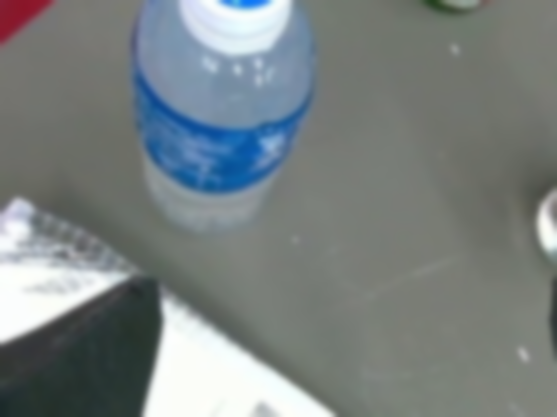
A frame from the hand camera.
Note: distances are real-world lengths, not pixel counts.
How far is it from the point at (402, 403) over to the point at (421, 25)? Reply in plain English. roughly 22.3 cm
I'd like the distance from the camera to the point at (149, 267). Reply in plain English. About 36.5 cm.
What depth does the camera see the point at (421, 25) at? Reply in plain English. Close to 41.6 cm.
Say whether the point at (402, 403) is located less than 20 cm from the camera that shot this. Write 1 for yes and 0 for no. 0
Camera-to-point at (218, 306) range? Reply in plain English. I'd say 36.4 cm.
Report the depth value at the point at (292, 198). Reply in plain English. I'd estimate 38.2 cm.
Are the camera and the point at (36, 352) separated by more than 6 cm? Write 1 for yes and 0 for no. 1
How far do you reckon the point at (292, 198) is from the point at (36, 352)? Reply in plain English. They're about 28.1 cm apart.
